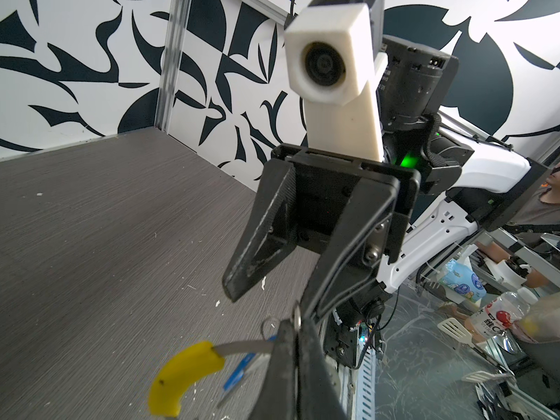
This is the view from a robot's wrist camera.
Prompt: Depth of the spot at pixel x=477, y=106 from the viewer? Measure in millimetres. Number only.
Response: 538

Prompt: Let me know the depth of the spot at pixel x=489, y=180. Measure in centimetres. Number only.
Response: 29.5

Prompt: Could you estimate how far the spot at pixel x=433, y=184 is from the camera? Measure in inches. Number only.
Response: 8.6

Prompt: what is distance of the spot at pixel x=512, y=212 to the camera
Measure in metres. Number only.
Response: 0.346

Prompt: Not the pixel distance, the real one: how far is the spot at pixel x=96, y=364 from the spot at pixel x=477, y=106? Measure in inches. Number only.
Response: 34.2

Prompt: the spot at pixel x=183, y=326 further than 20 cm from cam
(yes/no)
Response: yes

